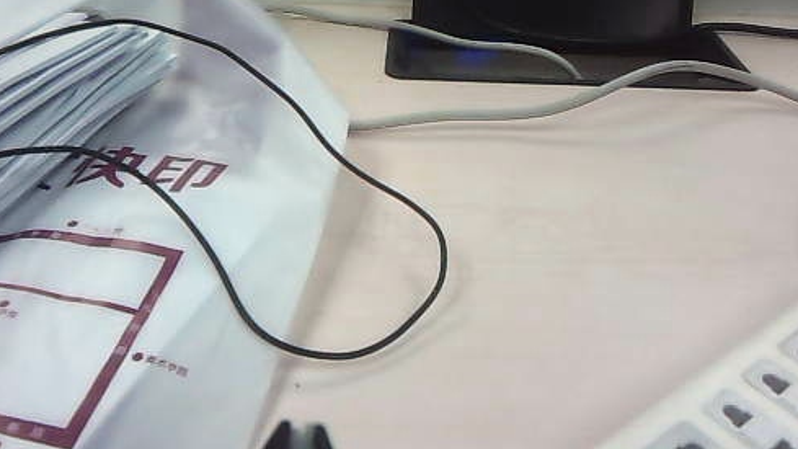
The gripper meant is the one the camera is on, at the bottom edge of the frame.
> The power strip within 0.09 m of the fingers' ends?
no
